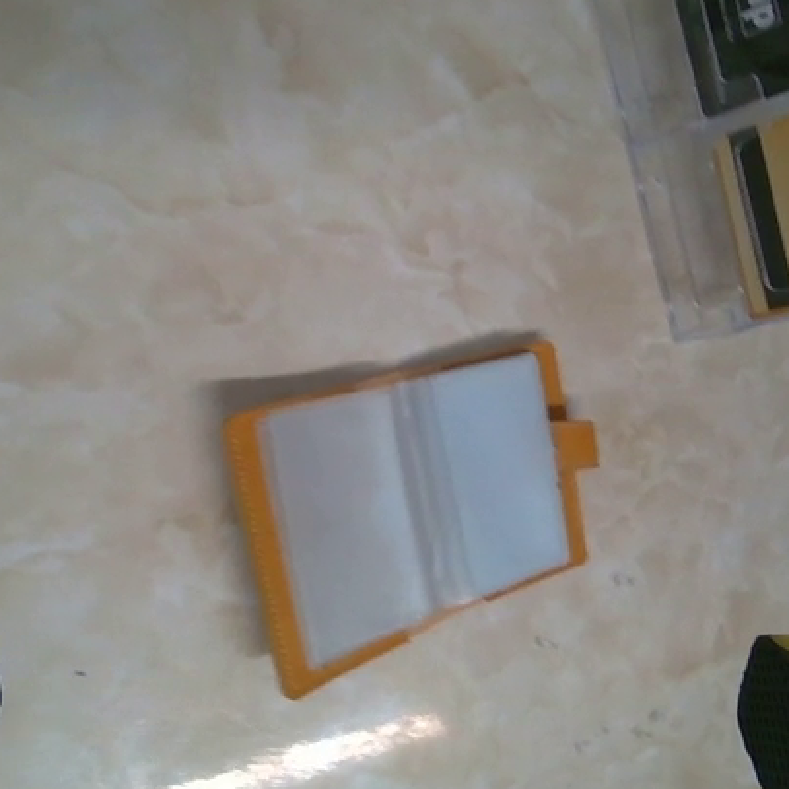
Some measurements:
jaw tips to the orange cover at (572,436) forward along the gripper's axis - 22 cm
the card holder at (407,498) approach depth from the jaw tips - 18 cm
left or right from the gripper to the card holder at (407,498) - right
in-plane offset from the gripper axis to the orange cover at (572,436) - 9 cm to the right, 9 cm down
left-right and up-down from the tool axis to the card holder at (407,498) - 2 cm to the right, 10 cm down
